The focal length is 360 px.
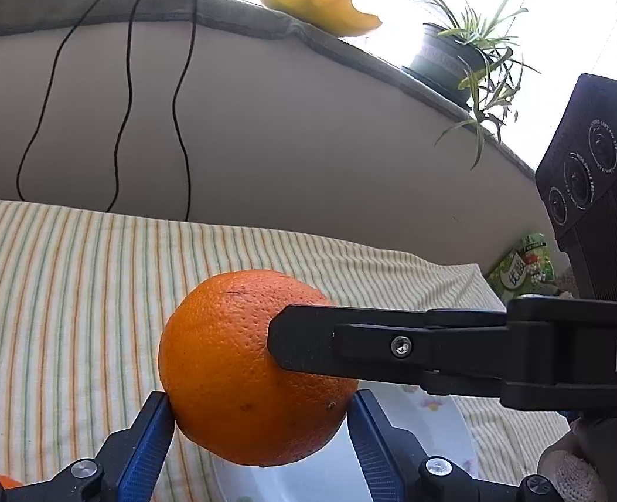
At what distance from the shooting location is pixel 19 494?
1.81 inches

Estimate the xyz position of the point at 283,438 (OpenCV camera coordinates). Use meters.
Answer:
(-0.006, 0.055, 0.096)

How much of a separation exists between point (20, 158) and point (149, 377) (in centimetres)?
33.1

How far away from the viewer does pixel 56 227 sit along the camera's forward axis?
223mm

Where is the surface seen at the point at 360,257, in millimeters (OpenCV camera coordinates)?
(55, 6, 380)

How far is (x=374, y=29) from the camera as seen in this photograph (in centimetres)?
41.4

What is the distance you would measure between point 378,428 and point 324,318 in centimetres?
3.3

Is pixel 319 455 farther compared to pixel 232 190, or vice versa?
pixel 232 190

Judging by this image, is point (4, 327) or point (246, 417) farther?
point (4, 327)

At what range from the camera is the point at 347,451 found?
0.19 metres

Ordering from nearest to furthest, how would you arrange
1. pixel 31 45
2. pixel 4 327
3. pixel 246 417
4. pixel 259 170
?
pixel 246 417
pixel 4 327
pixel 31 45
pixel 259 170

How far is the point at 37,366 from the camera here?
14.8 cm

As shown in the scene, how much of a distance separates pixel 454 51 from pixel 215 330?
1.796 ft

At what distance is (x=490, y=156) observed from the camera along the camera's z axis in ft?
1.95

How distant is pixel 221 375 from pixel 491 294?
47.7 cm

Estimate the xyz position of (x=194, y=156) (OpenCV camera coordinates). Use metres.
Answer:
(-0.137, -0.121, 0.425)

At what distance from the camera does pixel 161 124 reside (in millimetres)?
372

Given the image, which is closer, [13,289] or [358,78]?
[13,289]

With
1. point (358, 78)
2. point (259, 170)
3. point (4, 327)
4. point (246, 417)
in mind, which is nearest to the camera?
point (246, 417)

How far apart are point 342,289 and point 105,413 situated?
0.738ft

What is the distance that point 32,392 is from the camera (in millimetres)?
136

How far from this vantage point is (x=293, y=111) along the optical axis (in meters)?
0.43

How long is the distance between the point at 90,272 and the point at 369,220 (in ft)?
1.53
